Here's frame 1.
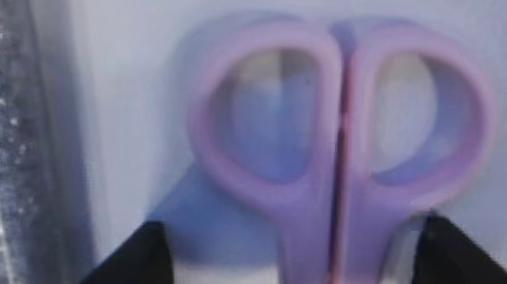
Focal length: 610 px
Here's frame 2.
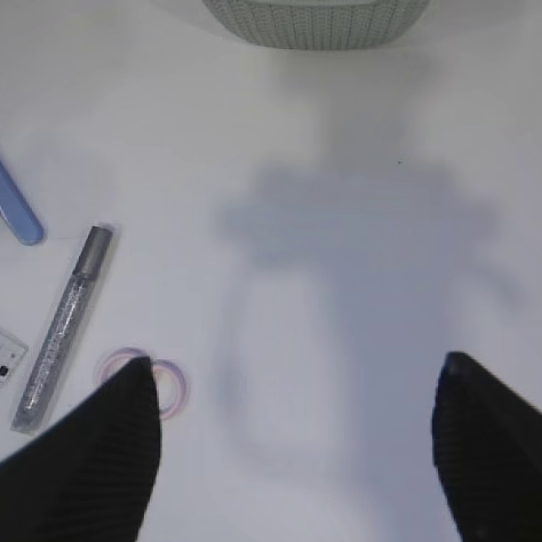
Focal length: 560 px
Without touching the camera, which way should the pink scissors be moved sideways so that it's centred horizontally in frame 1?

Left.

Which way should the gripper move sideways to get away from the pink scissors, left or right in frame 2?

Right.

